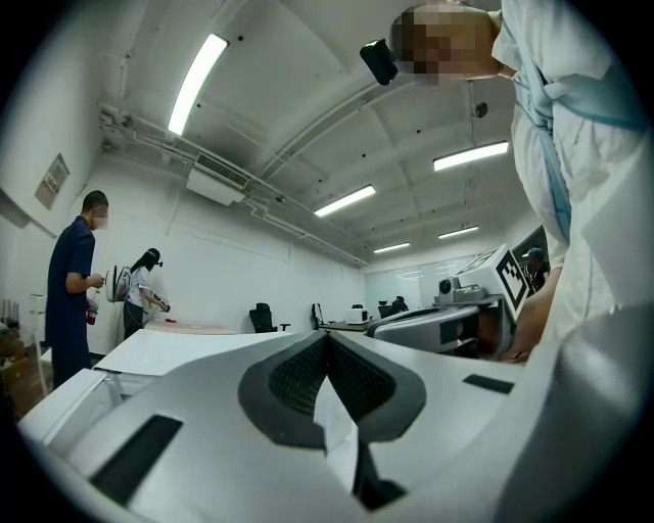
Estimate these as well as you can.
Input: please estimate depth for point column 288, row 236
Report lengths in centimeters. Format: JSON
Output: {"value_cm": 375}
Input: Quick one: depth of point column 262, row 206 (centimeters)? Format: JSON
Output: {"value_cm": 266}
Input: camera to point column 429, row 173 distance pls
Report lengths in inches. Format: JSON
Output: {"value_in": 106}
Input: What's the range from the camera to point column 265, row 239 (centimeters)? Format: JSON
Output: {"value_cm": 322}
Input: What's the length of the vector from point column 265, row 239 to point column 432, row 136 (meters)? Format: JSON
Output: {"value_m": 3.76}
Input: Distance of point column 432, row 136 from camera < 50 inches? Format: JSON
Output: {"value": false}
